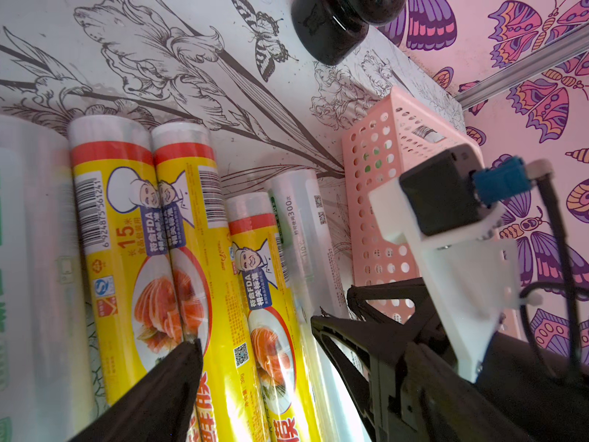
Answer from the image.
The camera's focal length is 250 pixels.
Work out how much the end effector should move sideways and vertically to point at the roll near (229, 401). 0.044 m left / 0.068 m down
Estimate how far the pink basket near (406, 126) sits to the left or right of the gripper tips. 0.125 m right
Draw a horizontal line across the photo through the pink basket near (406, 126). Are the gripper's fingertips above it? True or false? false
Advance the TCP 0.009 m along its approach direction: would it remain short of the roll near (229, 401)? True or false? true
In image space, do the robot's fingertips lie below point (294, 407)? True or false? false
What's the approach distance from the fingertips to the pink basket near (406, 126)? about 0.258 m
